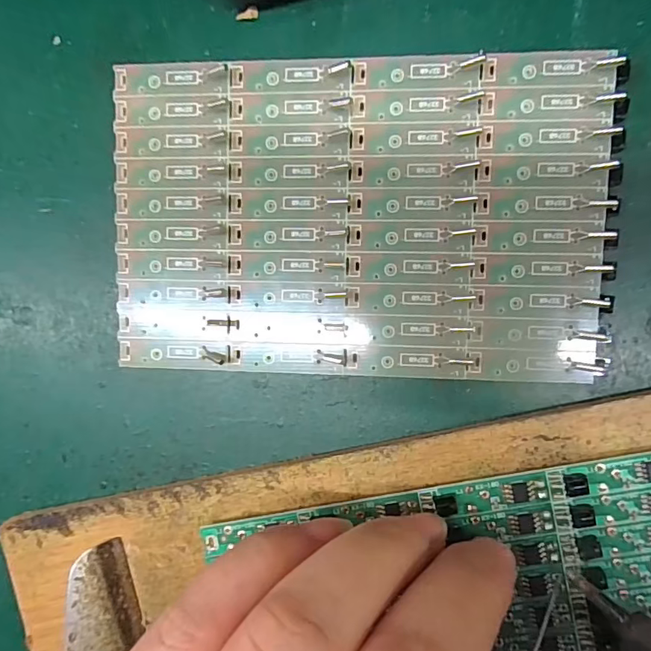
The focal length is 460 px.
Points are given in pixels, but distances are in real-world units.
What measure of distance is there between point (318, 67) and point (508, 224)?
0.063 metres

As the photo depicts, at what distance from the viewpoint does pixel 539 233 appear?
114mm

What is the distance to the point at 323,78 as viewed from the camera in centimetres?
12.5

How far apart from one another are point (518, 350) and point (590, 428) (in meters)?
0.027

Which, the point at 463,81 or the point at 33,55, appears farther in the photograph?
the point at 33,55

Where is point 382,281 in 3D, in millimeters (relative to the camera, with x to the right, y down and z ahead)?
(15, -11, 121)

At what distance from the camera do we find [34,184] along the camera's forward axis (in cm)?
14.4

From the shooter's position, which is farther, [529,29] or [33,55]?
[33,55]

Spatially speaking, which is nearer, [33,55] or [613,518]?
[613,518]

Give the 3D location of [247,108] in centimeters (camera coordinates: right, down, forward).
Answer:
(-2.0, -5.6, 12.7)

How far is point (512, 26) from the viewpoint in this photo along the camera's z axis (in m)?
0.122

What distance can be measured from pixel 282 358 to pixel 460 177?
0.065m

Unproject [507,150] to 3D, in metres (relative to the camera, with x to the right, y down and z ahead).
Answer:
(0.045, -0.043, 0.117)

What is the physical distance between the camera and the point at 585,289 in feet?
0.369

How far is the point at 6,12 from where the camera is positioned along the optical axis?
0.145 m

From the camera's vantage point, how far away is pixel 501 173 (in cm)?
11.7

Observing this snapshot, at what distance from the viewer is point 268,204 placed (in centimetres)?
12.6

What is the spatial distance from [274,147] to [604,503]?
0.123 meters

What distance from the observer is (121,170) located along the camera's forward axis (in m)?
0.133

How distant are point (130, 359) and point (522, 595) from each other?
121 millimetres

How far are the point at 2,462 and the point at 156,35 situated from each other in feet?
0.428
